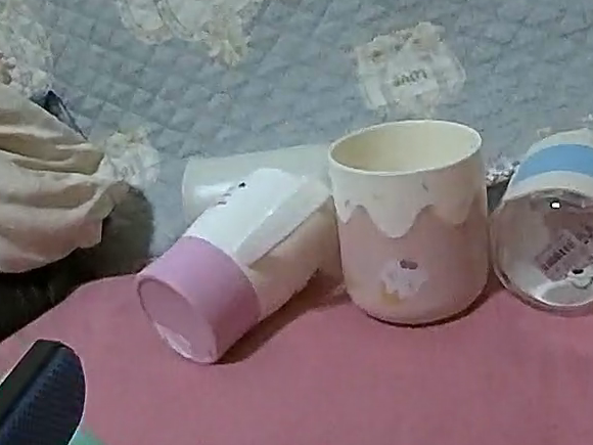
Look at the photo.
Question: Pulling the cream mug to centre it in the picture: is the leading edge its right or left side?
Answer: Left.

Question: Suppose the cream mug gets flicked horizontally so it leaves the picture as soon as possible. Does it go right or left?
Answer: Right.

